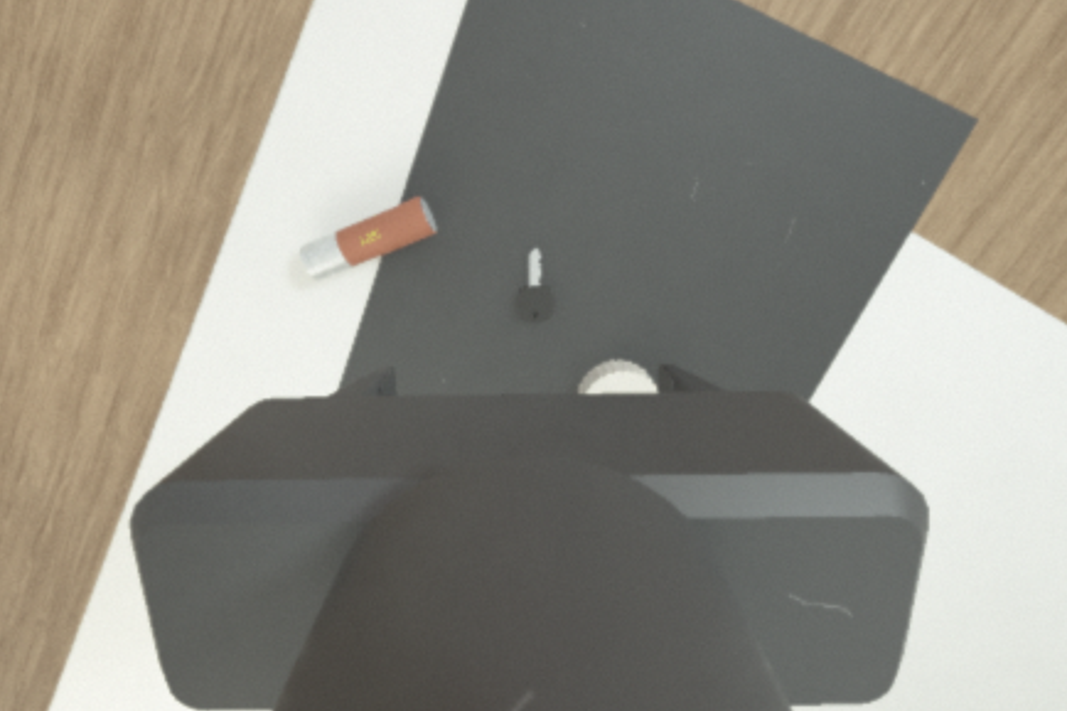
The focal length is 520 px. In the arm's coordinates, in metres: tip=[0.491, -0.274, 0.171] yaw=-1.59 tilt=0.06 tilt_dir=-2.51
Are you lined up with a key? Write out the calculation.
Key: at (534, 296)
Spot straight below the gripper: (517, 286)
Gap right in the picture ≈ 0.010 m
Gap up in the picture ≈ -0.005 m
Picture right, in the arm's axes = (cos(yaw), sin(yaw)) = (cos(-1.59), sin(-1.59)) = (-0.019, -1.000)
Picture up, in the arm's axes = (-sin(yaw), cos(yaw)) = (1.000, -0.019)
Move = gap right * picture right + gap up * picture up = 0.010 * (-0.019, -1.000) + (-0.005) * (1.000, -0.019) = (-0.005, -0.010) m
New position = tip + move = (0.491, -0.274) + (-0.005, -0.010) = (0.486, -0.284) m
Length of the move = sqrt((-0.005)^2 + (-0.010)^2) = 0.011 m
Lined up (within 0.02 m)? 0.011 < 0.02, so yes
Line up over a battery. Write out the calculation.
Battery: at (367, 239)
Spot straight below the gripper: (517, 286)
Gap right in the picture ≈ -0.078 m
Gap up in the picture ≈ 0.033 m
Picture right, in the arm's axes = (cos(yaw), sin(yaw)) = (cos(-1.59), sin(-1.59)) = (-0.019, -1.000)
Picture up, in the arm's axes = (-sin(yaw), cos(yaw)) = (1.000, -0.019)
Move = gap right * picture right + gap up * picture up = -0.078 * (-0.019, -1.000) + 0.033 * (1.000, -0.019) = (0.034, 0.077) m
New position = tip + move = (0.491, -0.274) + (0.034, 0.077) = (0.525, -0.197) m
Length of the move = sqrt(0.034^2 + 0.077^2) = 0.084 m
Already lined up (within 0.02 m)? 0.084 >= 0.02, so no
